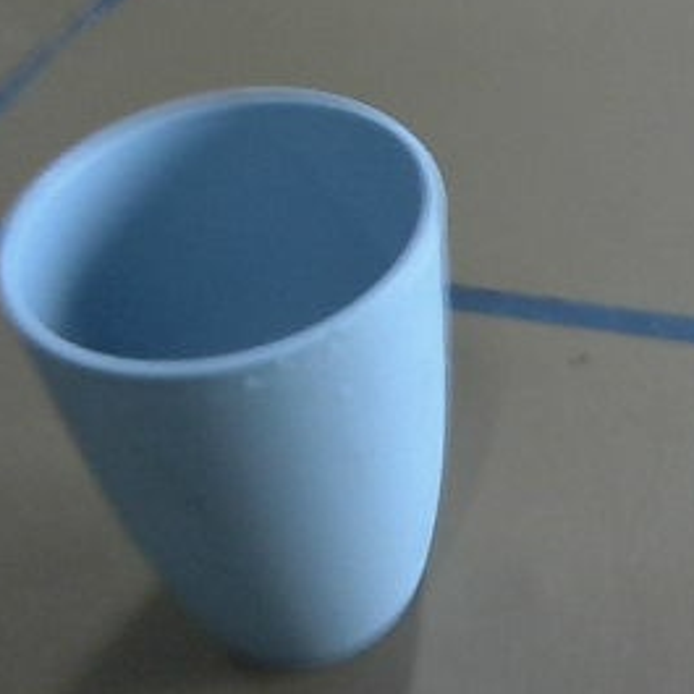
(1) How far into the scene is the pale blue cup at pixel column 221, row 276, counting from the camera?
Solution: 26.1 cm
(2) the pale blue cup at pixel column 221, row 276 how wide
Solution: 7.3 cm
